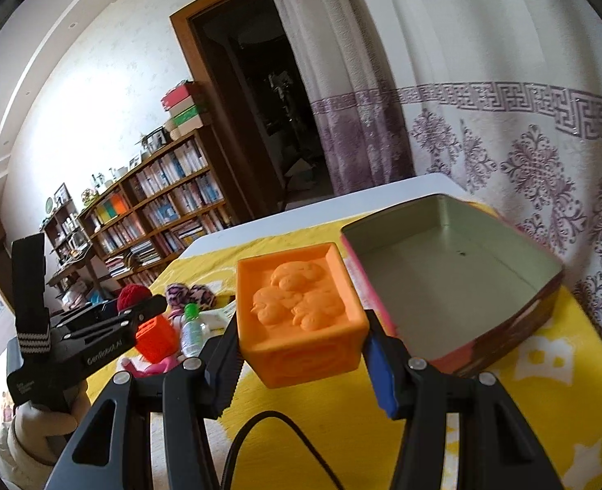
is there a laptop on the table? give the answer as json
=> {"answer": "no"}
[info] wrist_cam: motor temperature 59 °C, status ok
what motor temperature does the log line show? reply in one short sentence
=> the log shows a motor temperature of 59 °C.
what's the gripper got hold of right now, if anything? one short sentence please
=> it's holding an orange cube with a raised design on its face.
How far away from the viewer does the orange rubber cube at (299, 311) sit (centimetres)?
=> 10cm
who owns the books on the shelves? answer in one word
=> unknown
